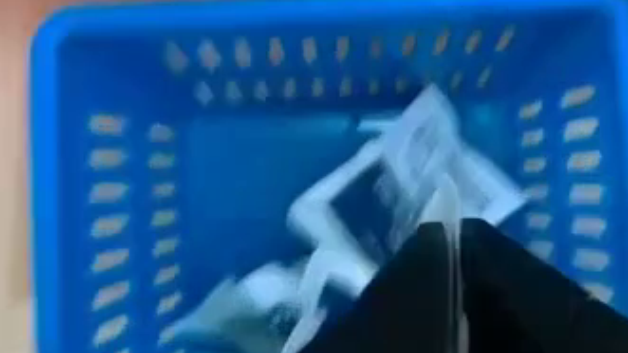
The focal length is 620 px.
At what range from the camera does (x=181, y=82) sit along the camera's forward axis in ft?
0.47

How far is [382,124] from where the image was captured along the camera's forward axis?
16.6 cm

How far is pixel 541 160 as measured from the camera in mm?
145

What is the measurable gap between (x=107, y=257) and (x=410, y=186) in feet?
0.23

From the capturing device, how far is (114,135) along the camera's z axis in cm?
13.5

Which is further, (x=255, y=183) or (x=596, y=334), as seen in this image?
(x=255, y=183)

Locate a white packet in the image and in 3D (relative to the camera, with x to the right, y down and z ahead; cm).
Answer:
[416,175], at (2.6, 0.0, 15.2)

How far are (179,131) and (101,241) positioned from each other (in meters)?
0.04

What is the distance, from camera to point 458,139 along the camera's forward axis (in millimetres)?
158

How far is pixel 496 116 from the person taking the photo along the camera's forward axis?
0.528 ft

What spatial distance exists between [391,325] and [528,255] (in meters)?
0.03

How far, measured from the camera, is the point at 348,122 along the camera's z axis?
167 millimetres

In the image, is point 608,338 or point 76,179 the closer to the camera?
point 608,338

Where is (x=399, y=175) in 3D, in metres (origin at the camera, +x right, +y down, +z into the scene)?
(0.021, 0.000, 0.152)

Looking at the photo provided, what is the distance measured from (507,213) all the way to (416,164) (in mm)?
26

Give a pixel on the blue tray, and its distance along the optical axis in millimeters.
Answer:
(86, 154), 125 millimeters

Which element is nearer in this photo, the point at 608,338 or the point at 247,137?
the point at 608,338

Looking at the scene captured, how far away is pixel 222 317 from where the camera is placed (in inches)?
5.84

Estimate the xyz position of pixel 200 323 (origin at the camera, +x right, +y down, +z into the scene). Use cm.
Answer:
(-2.7, 3.5, 15.4)
